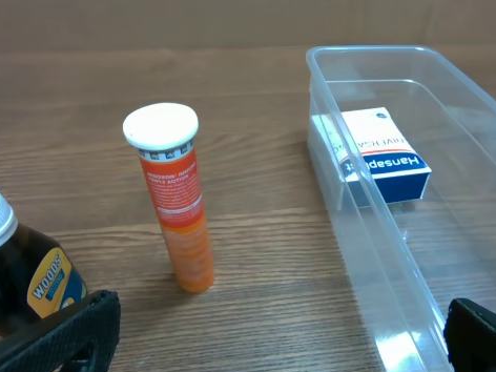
gripper tip distance to the bottle at pixel x=2, y=267	146 mm
sideways alignment to the container at pixel x=491, y=200	170 mm to the right
the tube at pixel x=177, y=194 offset from gripper (L/R)	53 mm to the left
the box at pixel x=380, y=158 lateral side	right
